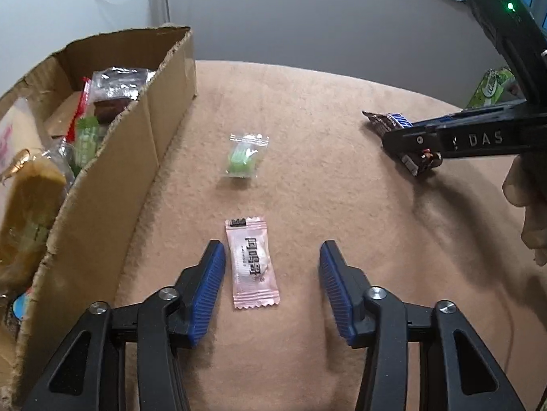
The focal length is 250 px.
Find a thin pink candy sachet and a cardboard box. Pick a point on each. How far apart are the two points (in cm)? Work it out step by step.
Thin pink candy sachet: at (253, 275), depth ≈ 11.6 cm
Cardboard box: at (89, 237), depth ≈ 7.3 cm
Gap in the image plane ≈ 6.6 cm
Depth gap = 11.6 - 7.3 = 4.3 cm
Straight-line distance = sqrt(gap in the image plane^2 + depth gap^2) = sqrt(6.6^2 + 4.3^2) = 7.9 cm
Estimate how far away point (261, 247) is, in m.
0.126
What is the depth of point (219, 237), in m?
0.129
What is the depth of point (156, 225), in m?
0.128
